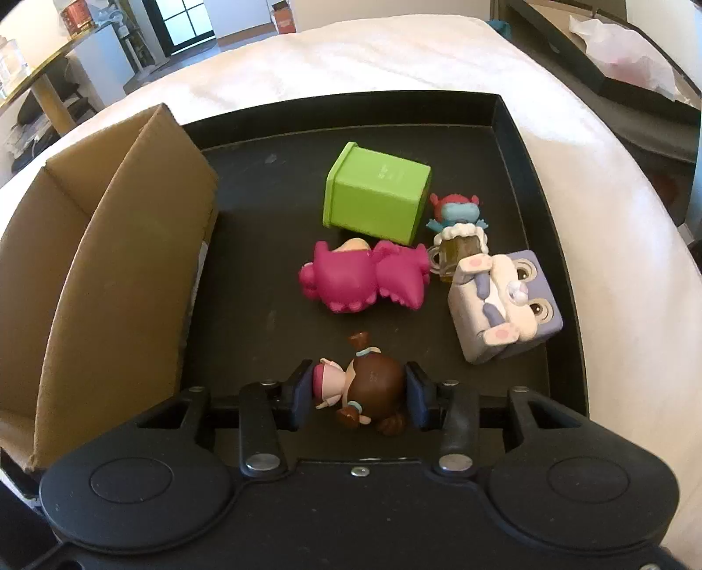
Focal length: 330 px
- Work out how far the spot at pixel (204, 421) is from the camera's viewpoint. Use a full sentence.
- From where the picture was taken, the spot at pixel (204, 421) is about 7.3 cm away.
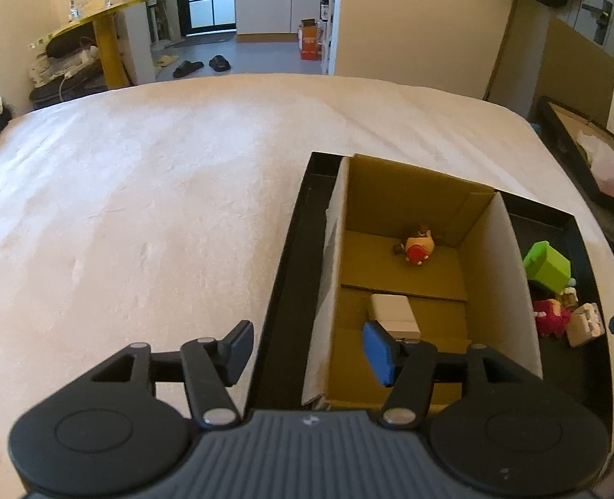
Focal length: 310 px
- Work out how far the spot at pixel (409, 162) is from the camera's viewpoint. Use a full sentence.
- From where the picture was taken, the spot at pixel (409, 162) is about 44.6 cm away.
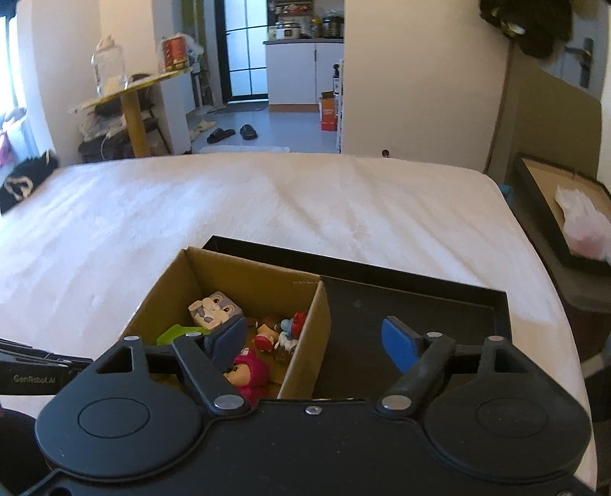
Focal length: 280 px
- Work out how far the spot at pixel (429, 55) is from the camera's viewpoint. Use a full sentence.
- From where the picture was taken, the spot at pixel (429, 55) is about 116.3 cm away.
